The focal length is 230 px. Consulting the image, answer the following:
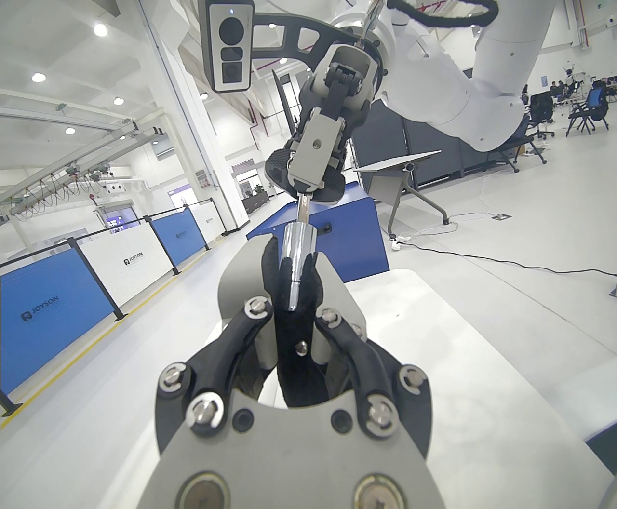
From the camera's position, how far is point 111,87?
437.3 centimetres

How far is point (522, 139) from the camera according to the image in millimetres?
3175

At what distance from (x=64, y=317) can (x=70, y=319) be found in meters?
0.07

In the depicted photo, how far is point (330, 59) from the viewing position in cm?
16.1

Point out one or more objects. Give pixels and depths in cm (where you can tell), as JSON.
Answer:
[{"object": "key", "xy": [301, 208]}, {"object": "lock", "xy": [300, 240], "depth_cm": 12.8}]

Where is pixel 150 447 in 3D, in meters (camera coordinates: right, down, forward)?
(-0.225, 0.294, 0.336)

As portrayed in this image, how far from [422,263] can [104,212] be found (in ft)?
22.05

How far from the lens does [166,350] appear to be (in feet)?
6.12

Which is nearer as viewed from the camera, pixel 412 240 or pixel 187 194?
pixel 412 240

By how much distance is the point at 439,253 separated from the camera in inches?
72.61

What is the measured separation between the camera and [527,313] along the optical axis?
1.05 metres

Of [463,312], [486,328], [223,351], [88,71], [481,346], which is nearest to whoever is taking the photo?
[223,351]

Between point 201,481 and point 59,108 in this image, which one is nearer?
point 201,481

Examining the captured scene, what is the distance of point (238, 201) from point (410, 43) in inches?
278.29

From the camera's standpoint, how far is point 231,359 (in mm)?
74

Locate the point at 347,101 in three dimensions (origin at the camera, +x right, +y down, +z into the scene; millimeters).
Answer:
(36, -106, 153)

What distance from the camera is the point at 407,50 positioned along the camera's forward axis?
0.24m

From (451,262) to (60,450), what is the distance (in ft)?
9.18
